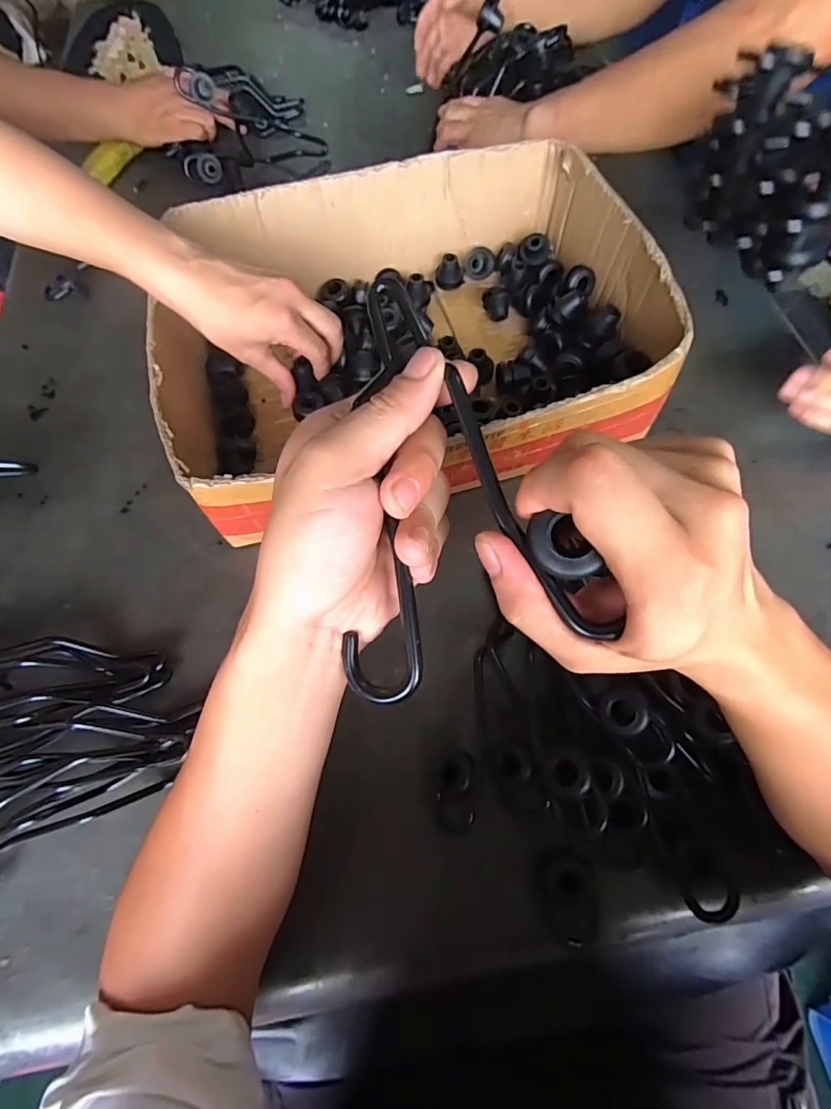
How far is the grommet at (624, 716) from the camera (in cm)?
32.6
